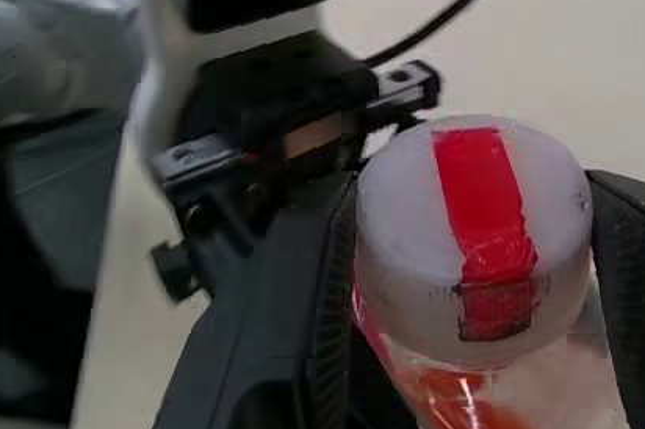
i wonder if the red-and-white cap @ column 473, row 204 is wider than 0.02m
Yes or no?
yes
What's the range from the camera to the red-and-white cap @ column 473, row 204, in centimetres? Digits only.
9.2
